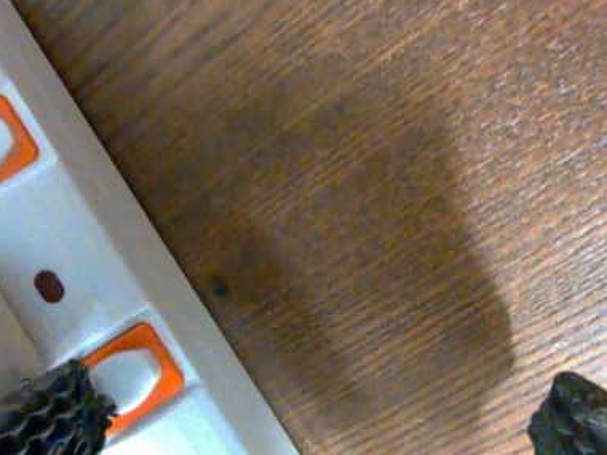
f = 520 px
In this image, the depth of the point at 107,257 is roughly 10.5 cm.
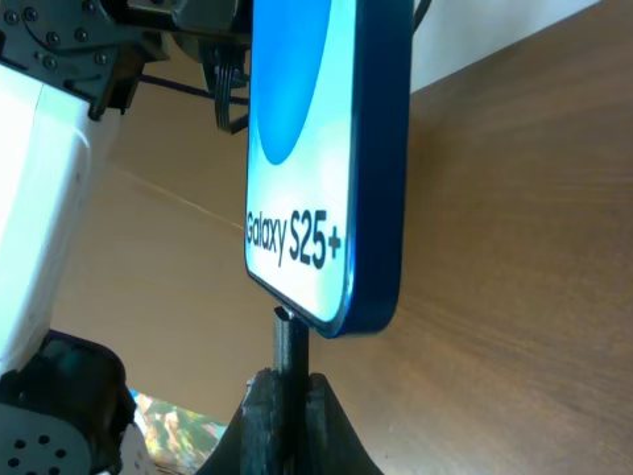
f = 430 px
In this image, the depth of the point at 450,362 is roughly 46.1 cm.
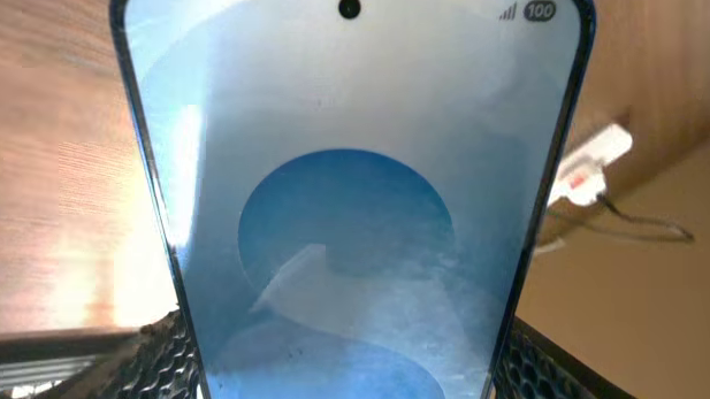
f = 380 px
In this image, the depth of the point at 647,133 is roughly 57.4 cm.
